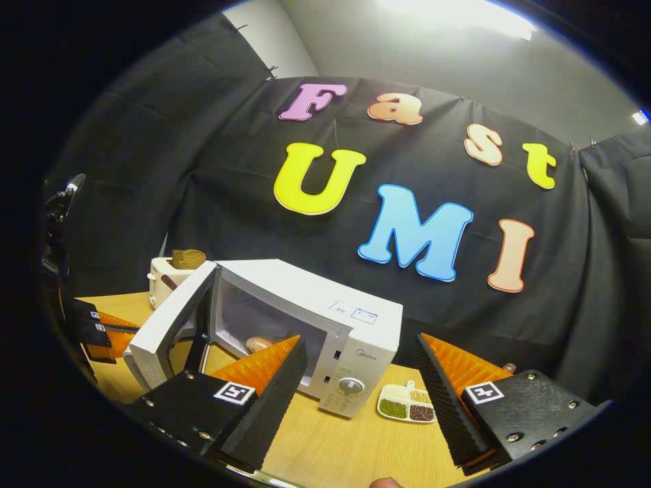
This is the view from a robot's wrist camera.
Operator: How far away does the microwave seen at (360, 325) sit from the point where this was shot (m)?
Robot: I'd say 0.305 m.
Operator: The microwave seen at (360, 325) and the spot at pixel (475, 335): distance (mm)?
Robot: They're about 548 mm apart.
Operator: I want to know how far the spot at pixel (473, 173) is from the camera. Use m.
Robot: Depth: 0.598 m.
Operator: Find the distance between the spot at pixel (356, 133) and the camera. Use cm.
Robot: That's 74.2 cm.
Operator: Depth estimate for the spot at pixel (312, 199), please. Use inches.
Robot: That's 29.3 in.
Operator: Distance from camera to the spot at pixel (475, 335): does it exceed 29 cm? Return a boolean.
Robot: True
